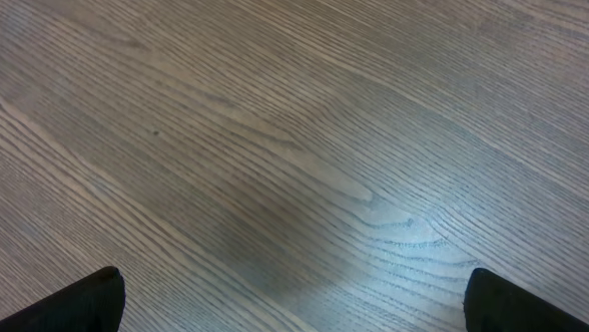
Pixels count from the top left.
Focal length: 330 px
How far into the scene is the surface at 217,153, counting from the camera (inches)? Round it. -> 12 inches
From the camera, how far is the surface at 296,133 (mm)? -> 290 millimeters
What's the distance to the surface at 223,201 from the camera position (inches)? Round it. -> 11 inches
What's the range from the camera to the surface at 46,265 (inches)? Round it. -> 11 inches
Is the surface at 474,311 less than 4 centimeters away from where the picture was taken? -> Nope
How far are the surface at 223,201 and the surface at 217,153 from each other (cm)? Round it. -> 4 centimeters
